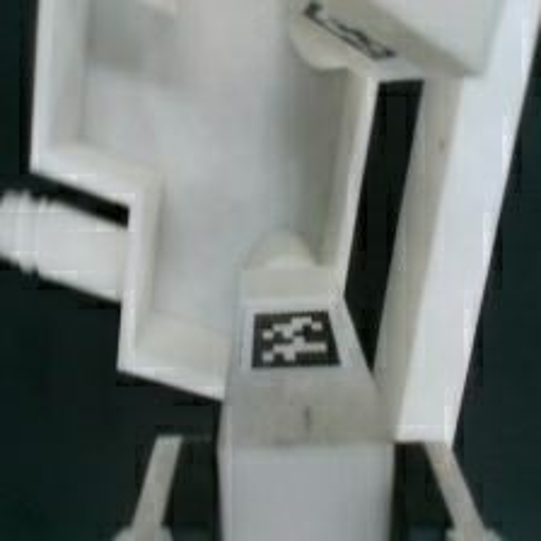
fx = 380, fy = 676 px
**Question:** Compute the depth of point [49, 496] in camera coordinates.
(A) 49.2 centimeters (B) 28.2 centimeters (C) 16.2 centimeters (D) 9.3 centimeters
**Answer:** C

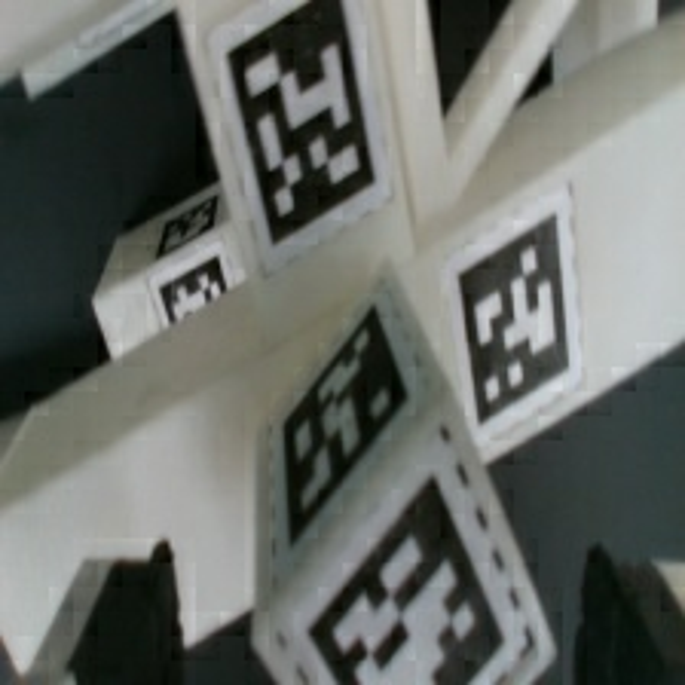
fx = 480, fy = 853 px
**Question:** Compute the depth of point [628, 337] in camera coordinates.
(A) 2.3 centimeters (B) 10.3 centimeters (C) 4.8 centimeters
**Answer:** B

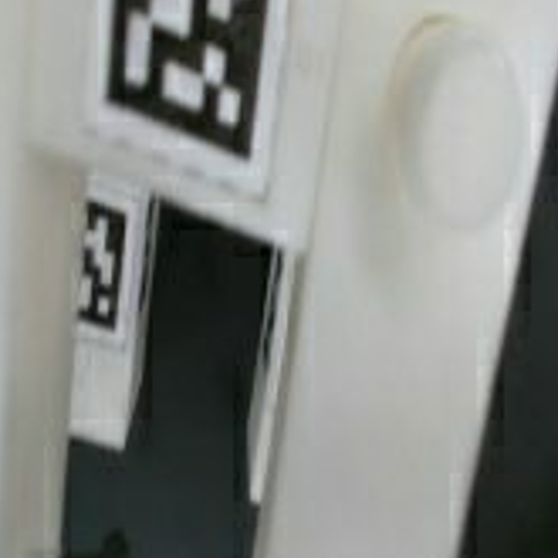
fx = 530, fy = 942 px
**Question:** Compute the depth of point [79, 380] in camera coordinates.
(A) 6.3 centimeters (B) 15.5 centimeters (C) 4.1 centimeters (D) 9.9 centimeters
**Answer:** B

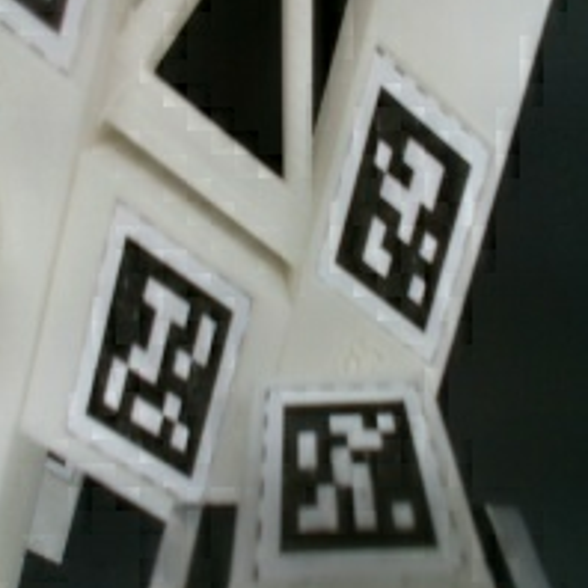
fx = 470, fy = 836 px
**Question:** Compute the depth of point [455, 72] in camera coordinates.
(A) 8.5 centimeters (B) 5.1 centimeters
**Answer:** A

